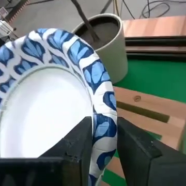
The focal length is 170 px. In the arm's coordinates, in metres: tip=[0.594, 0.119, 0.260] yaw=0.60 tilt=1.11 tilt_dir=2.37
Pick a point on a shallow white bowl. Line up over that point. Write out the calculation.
Shallow white bowl: pixel (33, 98)
Going straight down, the gripper lands at: (104, 123)
Offset right in the picture ≈ -0.086 m
Offset up in the picture ≈ 0.064 m
Picture right, in the arm's axes = (cos(yaw), sin(yaw)) = (cos(0.60), sin(0.60)) = (0.825, 0.565)
Picture up, in the arm's axes = (-sin(yaw), cos(yaw)) = (-0.565, 0.825)
Move = offset right × picture right + offset up × picture up = -0.086 × (0.825, 0.565) + 0.064 × (-0.565, 0.825) = (-0.107, 0.004) m
Target = tip + move = (0.594, 0.119) + (-0.107, 0.004) = (0.487, 0.123) m
Length of the move = √((-0.107)² + 0.004²) = 0.107 m
Lined up to begin with (within 0.02 m)? 0.107 ≥ 0.02, so no
